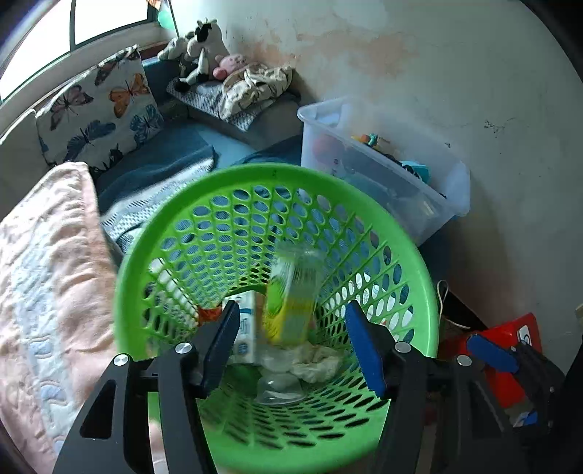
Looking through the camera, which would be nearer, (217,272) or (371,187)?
(217,272)

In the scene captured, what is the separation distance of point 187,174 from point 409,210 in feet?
2.121

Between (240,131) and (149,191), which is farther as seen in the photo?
(240,131)

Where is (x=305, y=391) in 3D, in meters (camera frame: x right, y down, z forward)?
(0.019, 0.184, 0.245)

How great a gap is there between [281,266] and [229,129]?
748 millimetres

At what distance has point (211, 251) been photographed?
260 mm

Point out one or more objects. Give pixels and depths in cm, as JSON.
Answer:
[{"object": "blurred plastic bottle", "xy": [292, 292], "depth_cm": 25.2}, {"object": "green basket", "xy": [418, 277], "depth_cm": 19.1}]

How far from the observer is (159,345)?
14.2cm

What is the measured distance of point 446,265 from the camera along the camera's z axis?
0.590 m

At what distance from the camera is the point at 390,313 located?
0.216 m

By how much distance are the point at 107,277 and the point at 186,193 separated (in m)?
0.109

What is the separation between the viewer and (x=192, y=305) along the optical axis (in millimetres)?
259

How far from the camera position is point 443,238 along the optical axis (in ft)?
2.145

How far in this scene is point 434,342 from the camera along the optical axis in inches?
5.95

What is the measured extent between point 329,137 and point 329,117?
0.571 ft

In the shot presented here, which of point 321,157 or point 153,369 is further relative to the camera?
point 321,157

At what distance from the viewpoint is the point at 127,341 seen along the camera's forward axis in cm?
10.9

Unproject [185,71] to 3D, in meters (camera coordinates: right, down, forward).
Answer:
(-0.524, -0.879, 0.763)
